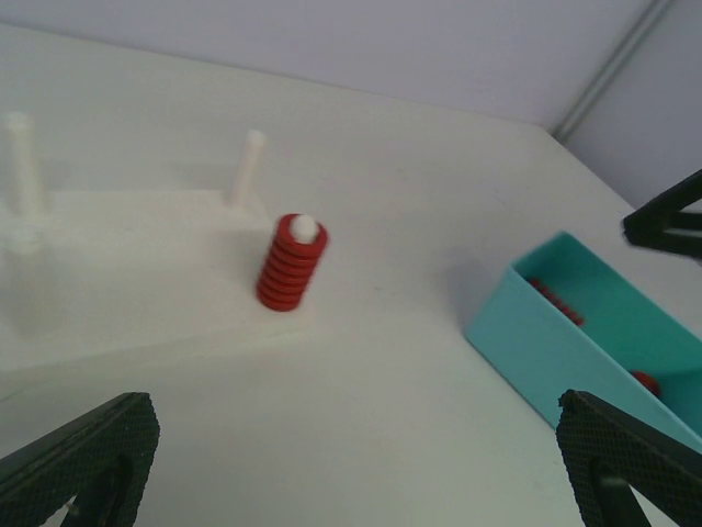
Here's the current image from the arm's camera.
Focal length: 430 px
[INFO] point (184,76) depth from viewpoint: 429 mm
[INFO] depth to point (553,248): 344 mm
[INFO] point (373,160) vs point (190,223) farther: point (373,160)
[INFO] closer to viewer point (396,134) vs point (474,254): point (474,254)
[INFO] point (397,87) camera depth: 592 mm
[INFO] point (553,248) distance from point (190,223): 275 mm
